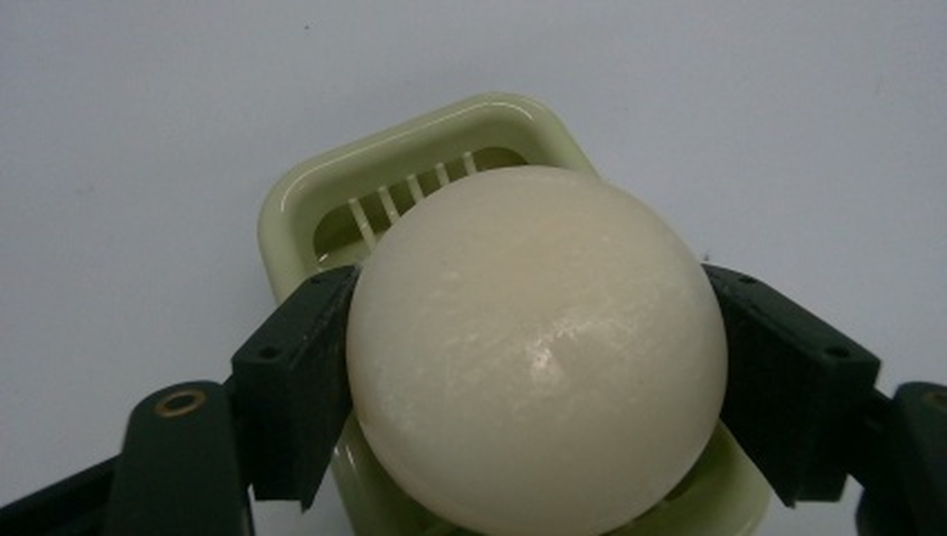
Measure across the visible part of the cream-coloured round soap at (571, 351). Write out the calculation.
True span ≈ 6.1 cm
Edge pixels: (349, 351), (724, 351)
Apparent span = 724 - 349 = 375 px
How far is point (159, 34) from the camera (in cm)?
18.7
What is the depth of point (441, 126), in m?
0.130
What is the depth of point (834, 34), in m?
0.181
